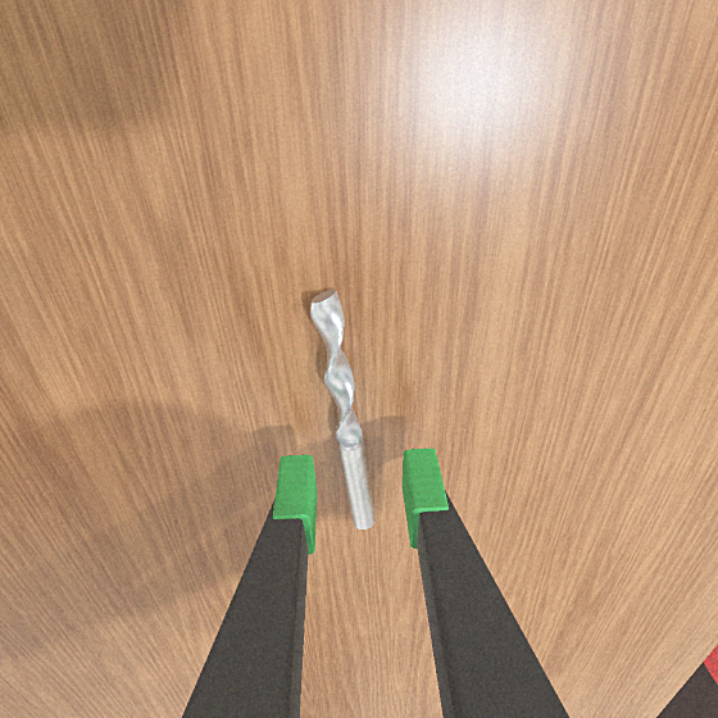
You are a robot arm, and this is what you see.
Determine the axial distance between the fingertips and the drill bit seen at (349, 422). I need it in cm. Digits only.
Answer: 0.9
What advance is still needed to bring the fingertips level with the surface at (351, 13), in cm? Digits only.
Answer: 2.1
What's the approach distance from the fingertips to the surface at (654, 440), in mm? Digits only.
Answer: 20
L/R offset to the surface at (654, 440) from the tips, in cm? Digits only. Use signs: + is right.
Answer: +10.6
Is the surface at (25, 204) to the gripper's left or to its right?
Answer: left
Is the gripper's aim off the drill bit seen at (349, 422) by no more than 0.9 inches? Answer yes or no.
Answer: yes
